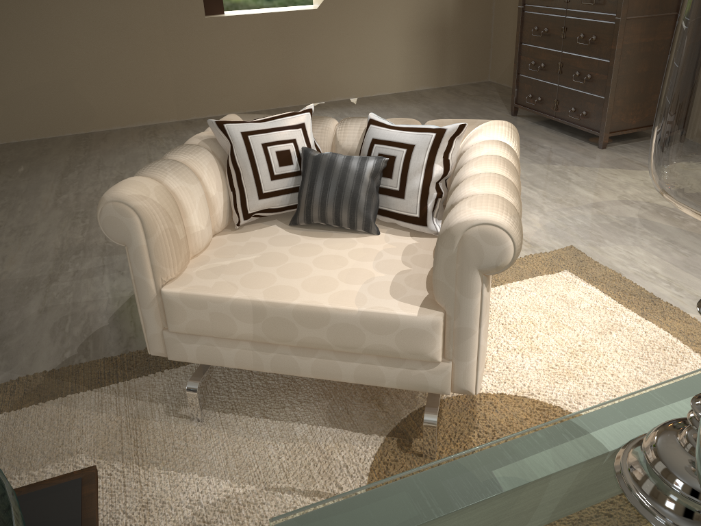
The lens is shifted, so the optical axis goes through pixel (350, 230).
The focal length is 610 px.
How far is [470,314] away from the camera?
1.12 metres

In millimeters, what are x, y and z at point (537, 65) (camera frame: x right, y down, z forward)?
(1040, -920, 3380)

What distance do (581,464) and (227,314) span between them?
730 centimetres

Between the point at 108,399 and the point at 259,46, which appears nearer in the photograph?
the point at 108,399

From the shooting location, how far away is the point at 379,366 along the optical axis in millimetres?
1205

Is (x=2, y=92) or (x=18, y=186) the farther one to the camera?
(x=2, y=92)

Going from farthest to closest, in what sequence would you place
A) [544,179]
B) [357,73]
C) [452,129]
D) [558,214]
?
[357,73], [544,179], [558,214], [452,129]

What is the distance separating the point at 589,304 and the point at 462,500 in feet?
20.5

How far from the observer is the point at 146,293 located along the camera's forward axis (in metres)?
1.28

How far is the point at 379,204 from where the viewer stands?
4.75ft

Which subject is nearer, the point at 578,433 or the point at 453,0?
the point at 453,0

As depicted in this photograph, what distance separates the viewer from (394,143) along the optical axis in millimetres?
1425

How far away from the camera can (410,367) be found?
1.19 metres

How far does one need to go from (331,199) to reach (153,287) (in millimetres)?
436

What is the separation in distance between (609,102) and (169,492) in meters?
2.62

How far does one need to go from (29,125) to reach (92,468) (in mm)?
3066

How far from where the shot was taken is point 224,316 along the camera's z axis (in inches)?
48.7

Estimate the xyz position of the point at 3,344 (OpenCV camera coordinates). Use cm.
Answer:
(-97, 32, 169)

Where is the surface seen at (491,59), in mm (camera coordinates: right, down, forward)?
(1055, -1272, 4524)

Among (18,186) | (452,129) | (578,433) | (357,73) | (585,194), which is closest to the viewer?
(452,129)

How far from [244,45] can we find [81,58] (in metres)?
0.96

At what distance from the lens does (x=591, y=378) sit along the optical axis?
1445 millimetres

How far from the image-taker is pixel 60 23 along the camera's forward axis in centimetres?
342
